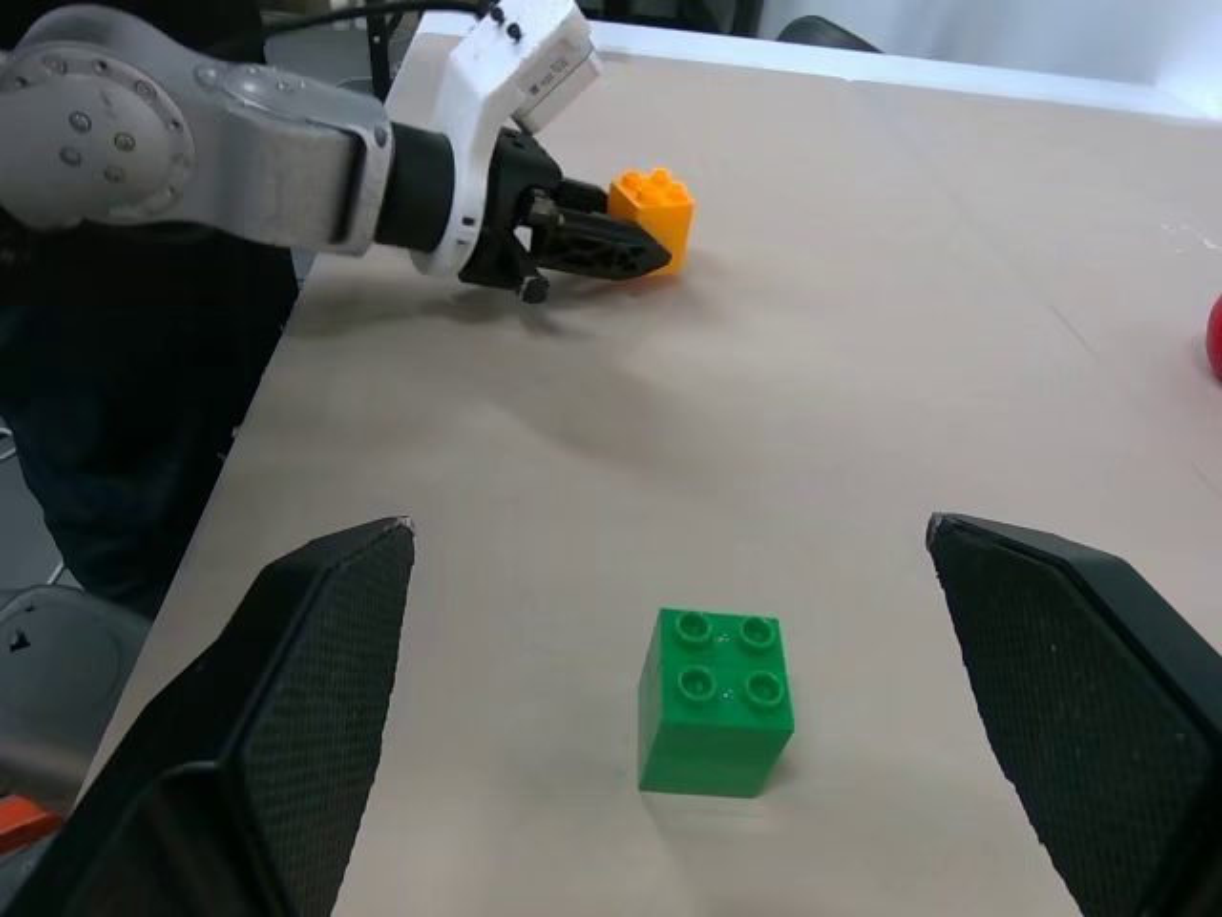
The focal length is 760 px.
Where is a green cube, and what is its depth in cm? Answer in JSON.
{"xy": [715, 711], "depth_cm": 16.9}
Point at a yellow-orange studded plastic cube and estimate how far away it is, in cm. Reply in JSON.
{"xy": [655, 201], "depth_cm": 34.9}
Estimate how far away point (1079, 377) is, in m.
0.364
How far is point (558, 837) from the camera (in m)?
0.179
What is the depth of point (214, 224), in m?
0.255
